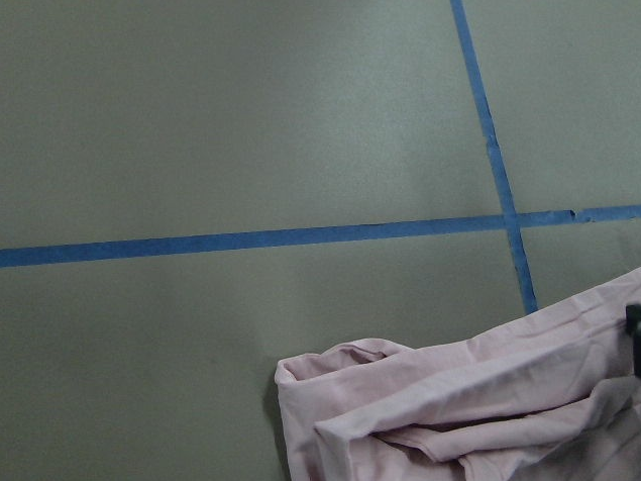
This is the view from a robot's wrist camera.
From the camera's point of view, is pixel (x=9, y=33) more than 10 cm away?
Yes.
What distance is pixel (x=625, y=290) from the camera at?
31.0 cm.
Tell me the distance from the camera to pixel (x=232, y=313).
26.3 cm.
How far does pixel (x=292, y=229) lie from the point of view of this shot?
28.3 cm.
How far from pixel (x=9, y=33) is pixel (x=50, y=181)?
10.1 cm.
